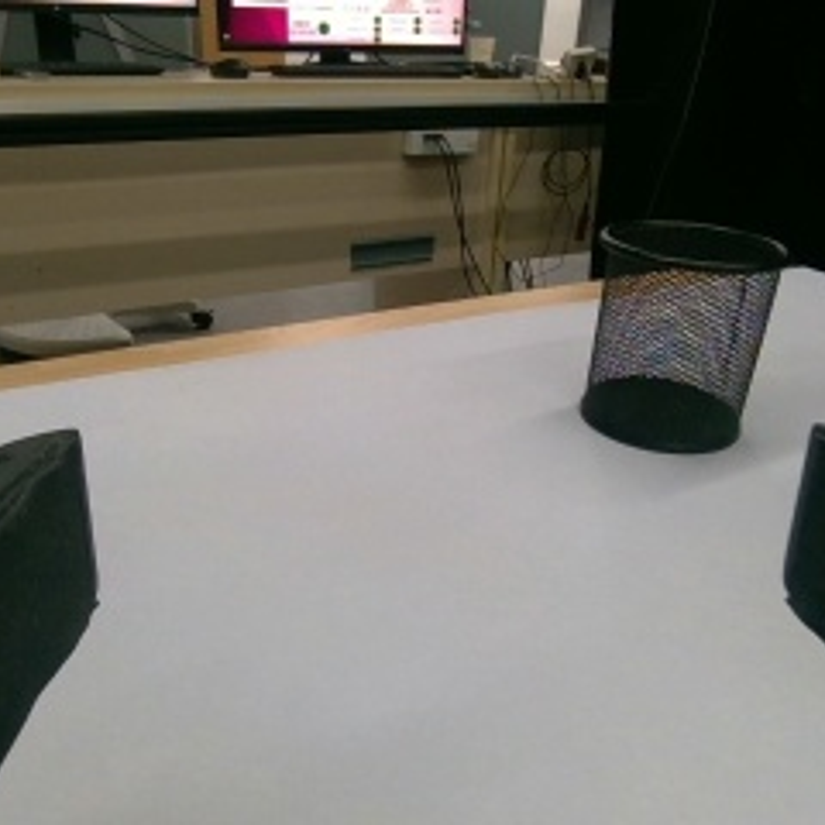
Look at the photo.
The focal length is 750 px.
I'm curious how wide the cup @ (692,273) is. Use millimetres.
About 76 millimetres, judging by the image.
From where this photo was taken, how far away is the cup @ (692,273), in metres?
Around 0.33 metres.
